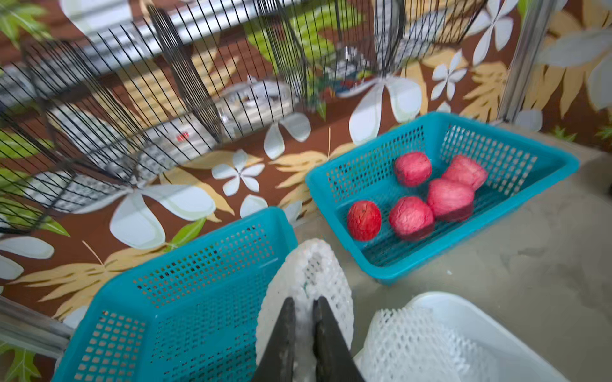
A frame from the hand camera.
Q: Say whether the surface at (291, 152) sits closer to the lens than the surface at (355, 253) does.
[A] No [B] Yes
A: [A]
Q: What's the z-distance of the surface at (63, 119) from the camera?
[A] 292 mm [B] 577 mm [C] 1140 mm
A: [A]
Q: Compute the depth of the basket at (185, 257) in camera coordinates.
[A] 396 mm [B] 142 mm [C] 281 mm [D] 200 mm
A: [A]
Q: Can you estimate how far the surface at (63, 119) is from the basket at (185, 257)?
[A] 256 mm [B] 125 mm [C] 88 mm [D] 179 mm
A: [A]
Q: distance camera the surface at (262, 69)
[A] 177 mm [B] 91 mm [C] 674 mm [D] 345 mm
A: [D]
Q: Estimate the distance between the camera and the surface at (377, 360).
[A] 200 mm [B] 439 mm
A: [A]
Q: How far apart are the surface at (262, 69) and the surface at (161, 216) in real space, point to point?
[A] 162 mm [B] 321 mm
A: [B]
